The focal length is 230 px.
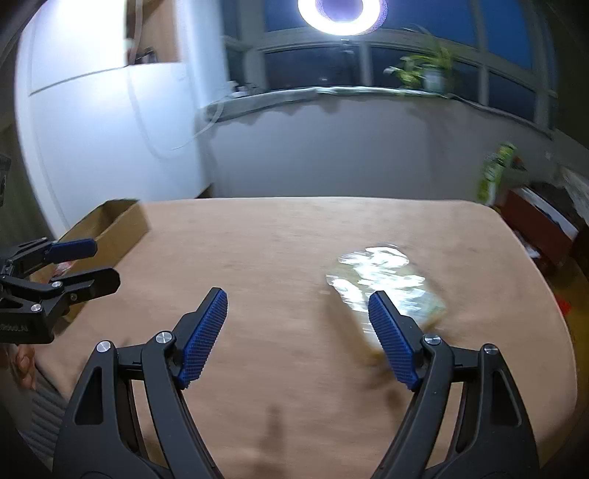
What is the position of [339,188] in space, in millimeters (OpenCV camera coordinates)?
(163, -163, 812)

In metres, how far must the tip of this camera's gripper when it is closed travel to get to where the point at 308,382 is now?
0.09

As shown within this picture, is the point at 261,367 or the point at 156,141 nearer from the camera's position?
the point at 261,367

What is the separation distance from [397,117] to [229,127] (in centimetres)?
59.2

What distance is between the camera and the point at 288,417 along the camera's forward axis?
0.419ft

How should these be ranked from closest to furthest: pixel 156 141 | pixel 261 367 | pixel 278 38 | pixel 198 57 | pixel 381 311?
pixel 381 311
pixel 261 367
pixel 156 141
pixel 198 57
pixel 278 38

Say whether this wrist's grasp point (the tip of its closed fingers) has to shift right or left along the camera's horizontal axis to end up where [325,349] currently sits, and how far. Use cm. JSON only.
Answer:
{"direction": "right", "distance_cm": 2.4}

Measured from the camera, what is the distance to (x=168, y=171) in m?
0.64

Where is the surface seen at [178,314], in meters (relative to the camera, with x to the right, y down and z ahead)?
(-0.129, 0.089, 0.215)

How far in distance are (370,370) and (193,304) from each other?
7.57 inches

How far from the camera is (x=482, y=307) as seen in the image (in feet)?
0.57

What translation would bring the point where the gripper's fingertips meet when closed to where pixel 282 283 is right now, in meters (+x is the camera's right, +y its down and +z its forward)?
(-0.015, 0.019, 0.117)

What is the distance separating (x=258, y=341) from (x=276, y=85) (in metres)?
1.56

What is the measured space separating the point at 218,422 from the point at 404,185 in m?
0.85

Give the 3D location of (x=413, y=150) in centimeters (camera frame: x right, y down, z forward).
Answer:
(41.4, -28.8, 68.3)

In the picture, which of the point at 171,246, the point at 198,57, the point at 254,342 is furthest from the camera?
the point at 198,57

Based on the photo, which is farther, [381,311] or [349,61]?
[349,61]

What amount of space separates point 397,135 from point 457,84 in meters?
0.32

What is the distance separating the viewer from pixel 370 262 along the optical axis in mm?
207

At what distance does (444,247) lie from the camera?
259 millimetres

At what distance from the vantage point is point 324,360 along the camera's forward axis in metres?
0.17

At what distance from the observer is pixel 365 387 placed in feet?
0.47

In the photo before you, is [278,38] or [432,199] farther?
[278,38]

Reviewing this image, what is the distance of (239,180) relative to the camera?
87.7cm

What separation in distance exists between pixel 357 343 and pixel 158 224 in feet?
1.32

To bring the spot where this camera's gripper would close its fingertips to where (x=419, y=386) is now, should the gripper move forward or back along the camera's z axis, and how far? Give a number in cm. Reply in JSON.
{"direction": "back", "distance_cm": 7.5}

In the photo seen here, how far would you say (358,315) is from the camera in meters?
0.17
